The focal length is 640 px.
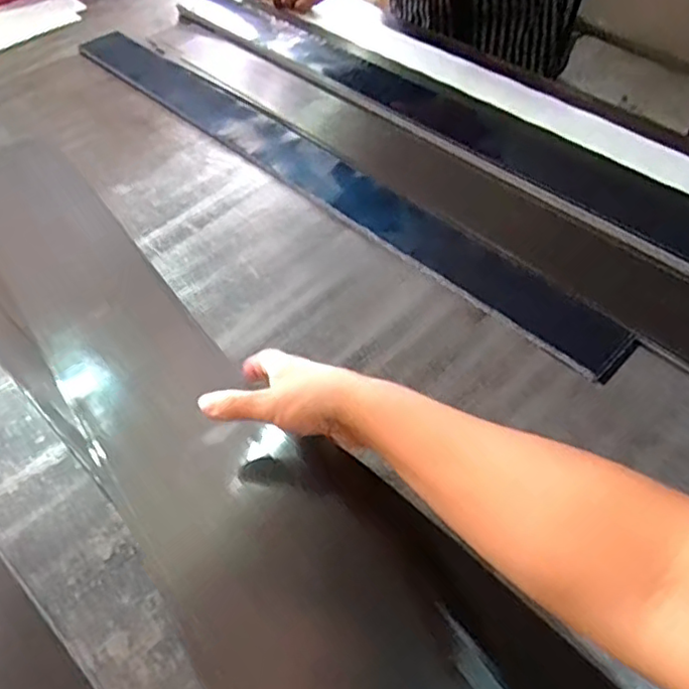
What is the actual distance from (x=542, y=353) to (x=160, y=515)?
356 millimetres

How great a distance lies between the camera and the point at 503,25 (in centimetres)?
111.9

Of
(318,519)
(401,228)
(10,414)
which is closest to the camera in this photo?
(318,519)

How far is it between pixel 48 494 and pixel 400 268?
38.1cm

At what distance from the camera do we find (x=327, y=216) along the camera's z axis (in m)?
0.71

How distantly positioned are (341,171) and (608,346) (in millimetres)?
366

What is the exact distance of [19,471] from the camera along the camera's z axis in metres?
0.52

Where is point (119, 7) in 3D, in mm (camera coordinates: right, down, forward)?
(-372, -557, 1063)

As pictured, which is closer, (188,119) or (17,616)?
(17,616)

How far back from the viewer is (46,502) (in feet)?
1.63

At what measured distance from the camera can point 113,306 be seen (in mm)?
612

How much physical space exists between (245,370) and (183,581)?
0.602 feet

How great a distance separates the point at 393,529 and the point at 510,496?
12.2 centimetres

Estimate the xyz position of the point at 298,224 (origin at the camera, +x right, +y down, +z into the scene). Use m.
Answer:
(-0.050, -0.132, 0.705)

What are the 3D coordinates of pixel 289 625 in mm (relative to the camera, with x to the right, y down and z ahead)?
(-34, 173, 397)

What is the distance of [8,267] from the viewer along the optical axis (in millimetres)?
654

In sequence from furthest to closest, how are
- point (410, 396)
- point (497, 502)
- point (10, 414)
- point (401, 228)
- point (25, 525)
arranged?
point (401, 228), point (10, 414), point (25, 525), point (410, 396), point (497, 502)

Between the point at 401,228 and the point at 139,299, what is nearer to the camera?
the point at 139,299

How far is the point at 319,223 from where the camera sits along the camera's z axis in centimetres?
70.5

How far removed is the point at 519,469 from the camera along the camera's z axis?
1.077 ft

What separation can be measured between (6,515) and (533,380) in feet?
1.46

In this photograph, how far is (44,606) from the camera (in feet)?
1.46

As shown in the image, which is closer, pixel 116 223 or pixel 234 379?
pixel 234 379
